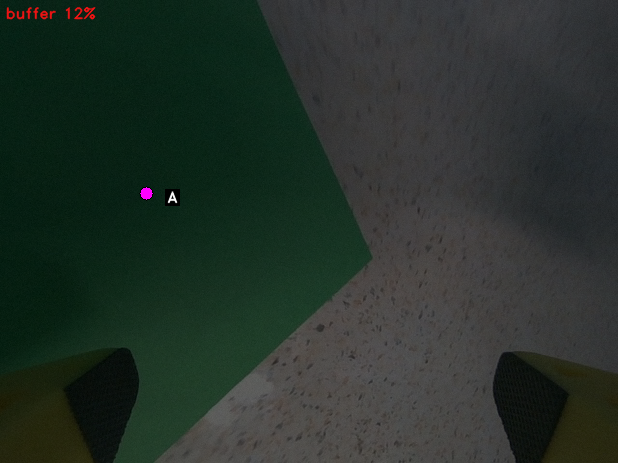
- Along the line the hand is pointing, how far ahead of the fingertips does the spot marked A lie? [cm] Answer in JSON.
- {"value_cm": 3.6}
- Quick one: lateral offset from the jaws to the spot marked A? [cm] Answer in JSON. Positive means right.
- {"right_cm": -5.1}
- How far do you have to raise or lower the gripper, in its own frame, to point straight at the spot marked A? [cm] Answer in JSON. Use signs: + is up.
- {"up_cm": 3.2}
